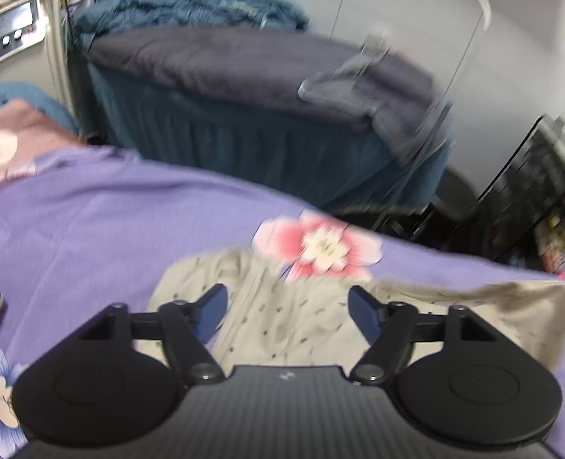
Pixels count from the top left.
(1) At which pixel can you see the small cream garment, and how far away, in centimetres?
Solution: (x=294, y=311), 29.4 centimetres
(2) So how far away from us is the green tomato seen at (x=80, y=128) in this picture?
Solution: There isn't a green tomato in this view.
(3) For this image, is the purple floral sheet seen at (x=113, y=213) less than 10 centimetres away from the camera?
Solution: no
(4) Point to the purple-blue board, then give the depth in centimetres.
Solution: I can't tell, because I don't see any purple-blue board.
